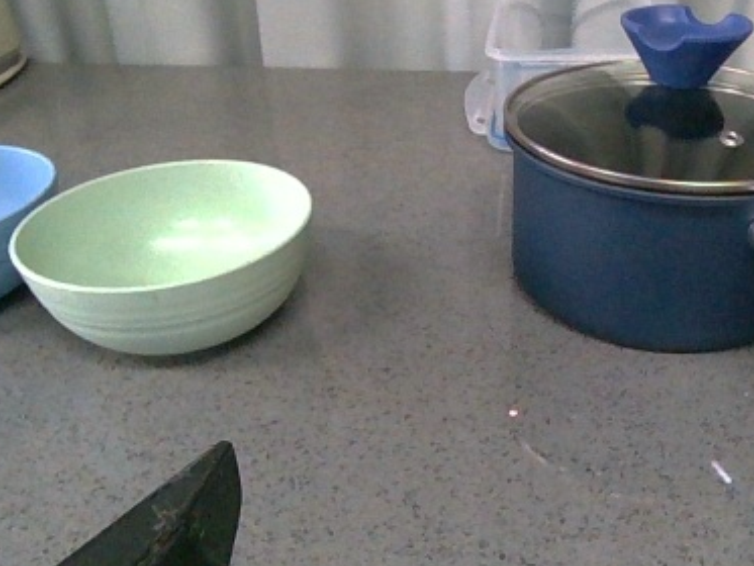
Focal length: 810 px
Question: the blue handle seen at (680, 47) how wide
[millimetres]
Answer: I'd estimate 48 millimetres.

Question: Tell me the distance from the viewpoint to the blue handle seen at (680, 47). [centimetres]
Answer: 36.3 centimetres or so.

